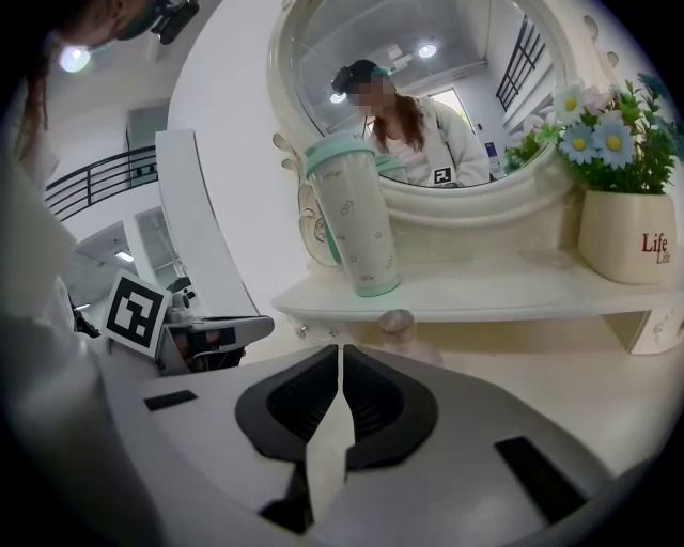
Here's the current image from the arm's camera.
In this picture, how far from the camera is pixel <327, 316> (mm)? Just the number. 204
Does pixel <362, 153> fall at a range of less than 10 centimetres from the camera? No
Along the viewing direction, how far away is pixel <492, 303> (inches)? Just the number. 4.4
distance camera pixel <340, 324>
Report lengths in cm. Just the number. 22.5
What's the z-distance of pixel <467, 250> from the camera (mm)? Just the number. 186
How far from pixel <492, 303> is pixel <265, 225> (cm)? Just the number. 56.1
